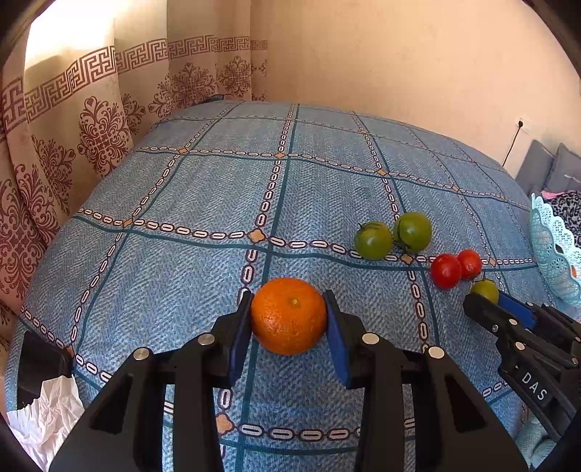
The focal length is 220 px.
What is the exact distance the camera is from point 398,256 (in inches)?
6.68

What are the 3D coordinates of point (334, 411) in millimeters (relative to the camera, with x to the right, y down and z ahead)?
(25, 95, 94)

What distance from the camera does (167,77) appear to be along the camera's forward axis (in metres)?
0.306

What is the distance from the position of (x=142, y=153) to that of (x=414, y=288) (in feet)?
1.123

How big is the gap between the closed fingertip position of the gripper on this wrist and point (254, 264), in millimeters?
35

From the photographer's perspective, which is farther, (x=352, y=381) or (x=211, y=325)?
(x=211, y=325)

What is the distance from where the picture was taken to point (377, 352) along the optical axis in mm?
67

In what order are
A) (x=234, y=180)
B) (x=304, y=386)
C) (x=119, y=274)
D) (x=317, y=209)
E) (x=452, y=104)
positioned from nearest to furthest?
(x=304, y=386) → (x=119, y=274) → (x=317, y=209) → (x=234, y=180) → (x=452, y=104)

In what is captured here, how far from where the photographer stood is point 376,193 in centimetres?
22.4

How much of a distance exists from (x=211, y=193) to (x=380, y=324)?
18.0 centimetres

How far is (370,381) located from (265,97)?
115.8cm

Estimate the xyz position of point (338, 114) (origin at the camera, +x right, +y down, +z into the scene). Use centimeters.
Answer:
(10.1, -25.1, 39.1)

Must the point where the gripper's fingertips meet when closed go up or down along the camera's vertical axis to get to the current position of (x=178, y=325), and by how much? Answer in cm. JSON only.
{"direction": "down", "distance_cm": 1.8}

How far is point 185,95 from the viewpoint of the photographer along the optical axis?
44.4 centimetres

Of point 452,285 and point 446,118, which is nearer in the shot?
point 452,285

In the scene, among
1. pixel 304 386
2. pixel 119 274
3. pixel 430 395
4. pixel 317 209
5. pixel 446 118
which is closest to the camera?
pixel 430 395

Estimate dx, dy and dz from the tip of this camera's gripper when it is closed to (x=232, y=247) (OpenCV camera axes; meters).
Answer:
(-0.040, -0.029, 0.027)

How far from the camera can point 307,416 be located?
9.2 centimetres

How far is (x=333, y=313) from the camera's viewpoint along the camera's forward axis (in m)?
0.095

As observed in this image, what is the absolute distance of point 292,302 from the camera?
0.097 metres

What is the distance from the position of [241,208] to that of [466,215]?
266mm

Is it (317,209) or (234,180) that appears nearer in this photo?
(317,209)

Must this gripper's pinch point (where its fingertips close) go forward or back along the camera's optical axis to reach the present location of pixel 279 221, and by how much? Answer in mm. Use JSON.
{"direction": "forward", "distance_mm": 49}

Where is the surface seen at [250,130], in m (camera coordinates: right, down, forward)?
(-0.054, -0.157, 0.291)

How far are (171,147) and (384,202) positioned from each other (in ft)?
0.892

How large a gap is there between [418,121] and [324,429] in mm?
1250

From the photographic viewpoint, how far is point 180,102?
45.3 cm
